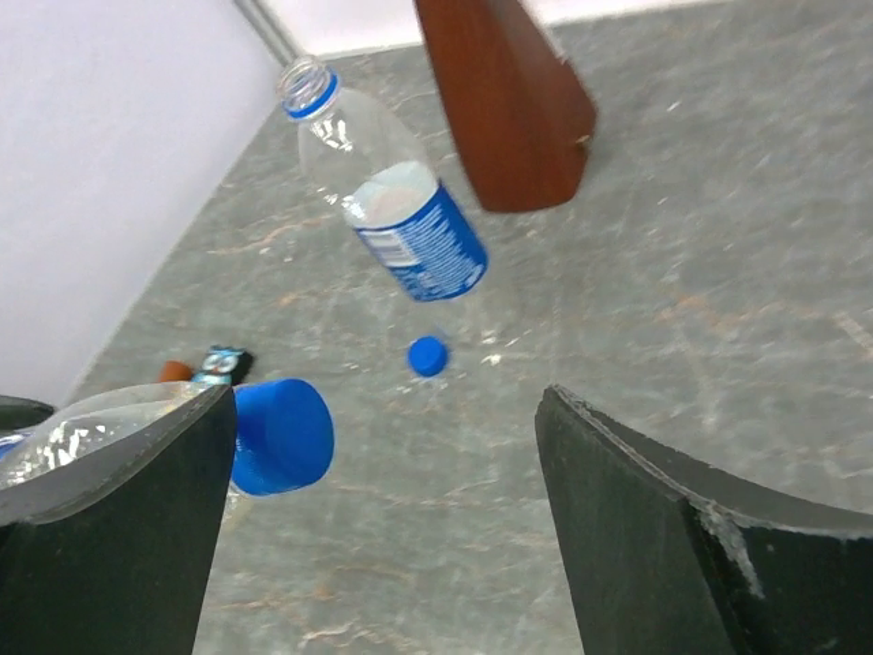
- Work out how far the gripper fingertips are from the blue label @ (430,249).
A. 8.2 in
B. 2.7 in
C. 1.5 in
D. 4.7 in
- A
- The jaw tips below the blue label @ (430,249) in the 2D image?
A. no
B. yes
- B
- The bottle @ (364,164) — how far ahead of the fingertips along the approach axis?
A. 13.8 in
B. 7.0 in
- B
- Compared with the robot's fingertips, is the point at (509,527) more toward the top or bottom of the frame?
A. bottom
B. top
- A
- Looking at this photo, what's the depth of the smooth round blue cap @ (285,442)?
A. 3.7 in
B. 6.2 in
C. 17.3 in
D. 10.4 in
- B
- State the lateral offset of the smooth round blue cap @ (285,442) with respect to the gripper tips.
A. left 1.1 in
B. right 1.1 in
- A
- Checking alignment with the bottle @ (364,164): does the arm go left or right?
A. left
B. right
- A
